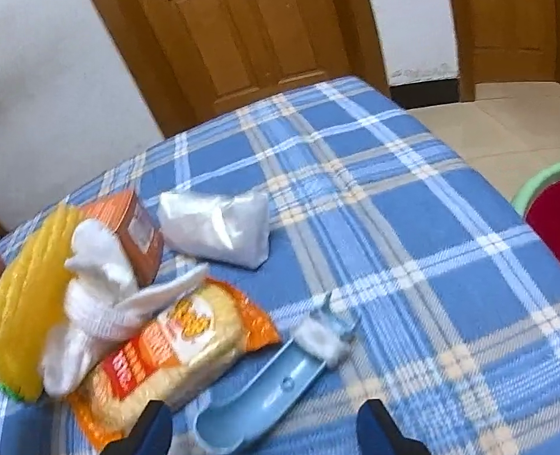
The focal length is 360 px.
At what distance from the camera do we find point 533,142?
115.8 cm

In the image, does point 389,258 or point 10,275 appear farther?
point 389,258

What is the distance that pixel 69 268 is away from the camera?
13.4cm

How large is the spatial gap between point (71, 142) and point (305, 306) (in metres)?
1.639

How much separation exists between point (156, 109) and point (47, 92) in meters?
0.502

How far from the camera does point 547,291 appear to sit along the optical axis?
127 millimetres

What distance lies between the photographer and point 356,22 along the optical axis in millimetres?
1268

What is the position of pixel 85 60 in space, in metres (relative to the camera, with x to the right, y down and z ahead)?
(-0.753, -0.732, 1.211)

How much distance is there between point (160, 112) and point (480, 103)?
4.673ft

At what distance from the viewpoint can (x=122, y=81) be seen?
4.279 ft

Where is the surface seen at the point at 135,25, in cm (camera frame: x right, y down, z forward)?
(-55.8, -86.9, 123.8)

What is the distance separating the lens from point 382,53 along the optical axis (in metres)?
1.353

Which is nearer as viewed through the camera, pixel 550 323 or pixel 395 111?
pixel 550 323

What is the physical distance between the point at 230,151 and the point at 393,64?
1.374 meters

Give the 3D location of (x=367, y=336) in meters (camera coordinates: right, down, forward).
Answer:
(0.036, 0.043, 0.138)

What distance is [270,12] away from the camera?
1407 mm

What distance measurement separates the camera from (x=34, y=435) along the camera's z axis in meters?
0.140

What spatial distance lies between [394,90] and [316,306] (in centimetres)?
153.4

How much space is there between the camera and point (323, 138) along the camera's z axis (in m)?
0.267

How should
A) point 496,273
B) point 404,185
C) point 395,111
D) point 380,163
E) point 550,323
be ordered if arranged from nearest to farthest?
point 550,323 < point 496,273 < point 404,185 < point 380,163 < point 395,111

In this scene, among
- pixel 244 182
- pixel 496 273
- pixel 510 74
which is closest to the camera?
pixel 496 273

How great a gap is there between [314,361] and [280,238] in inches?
3.20

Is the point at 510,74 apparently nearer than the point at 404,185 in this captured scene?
No
